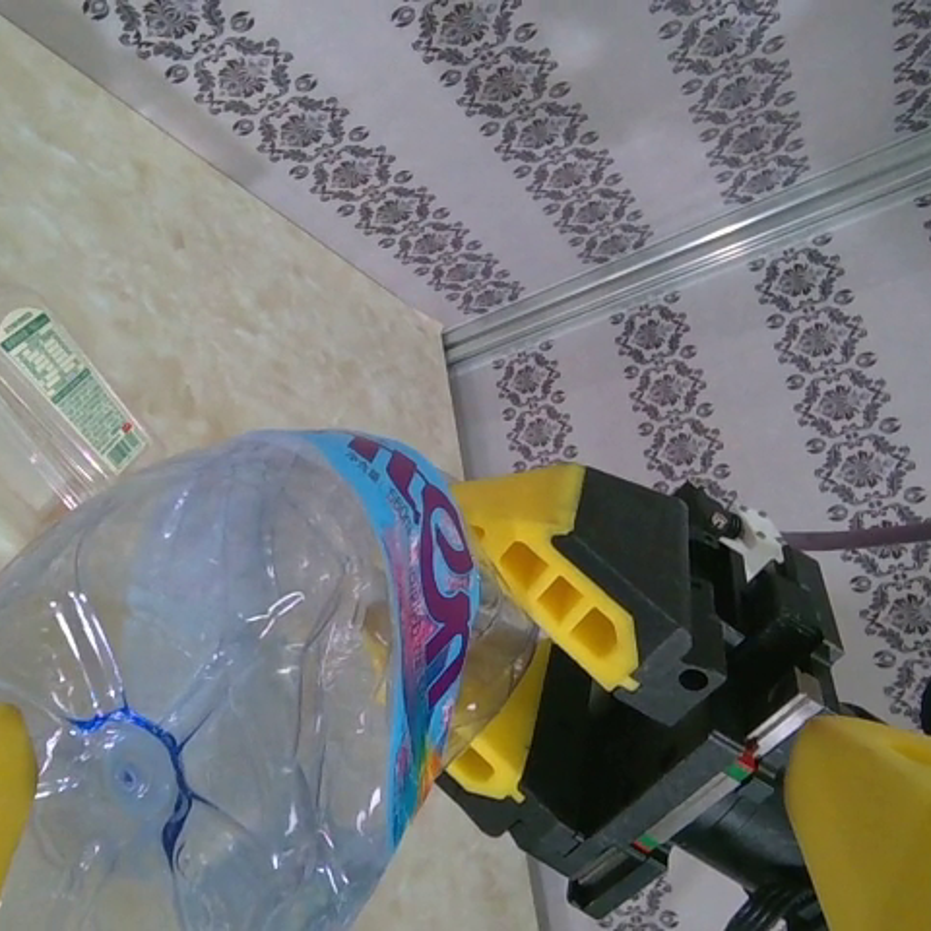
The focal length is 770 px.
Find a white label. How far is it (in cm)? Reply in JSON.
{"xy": [35, 340], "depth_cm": 31.1}
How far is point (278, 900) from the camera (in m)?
0.11
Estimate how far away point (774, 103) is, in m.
0.57
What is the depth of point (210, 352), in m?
0.49
